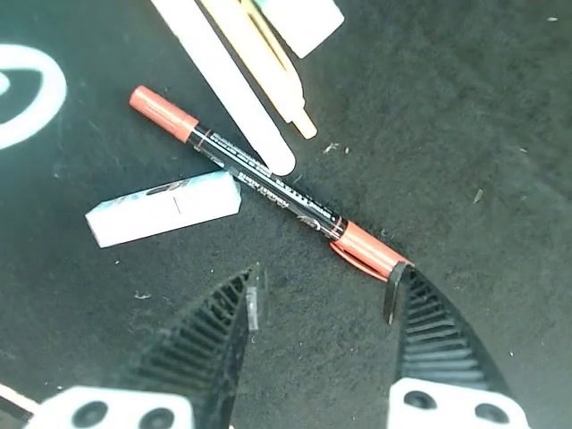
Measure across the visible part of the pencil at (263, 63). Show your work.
Actual size ≈ 1.6 cm
Edges: (250, 72), (283, 50)
Apparent size = √((283 - 250)² + (72 - 50)²) = 40 px
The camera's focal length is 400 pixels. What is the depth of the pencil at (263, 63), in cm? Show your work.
Depth = focal length · actual size / apparent size = 400 · 1.6 / 40 = 16.0 cm
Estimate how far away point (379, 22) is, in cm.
16.7
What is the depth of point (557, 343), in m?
0.221
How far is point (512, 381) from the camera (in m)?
0.229
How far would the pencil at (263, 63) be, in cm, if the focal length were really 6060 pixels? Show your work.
Depth = focal length · actual size / apparent size = 6060 · 1.6 / 40 = 242.4 cm
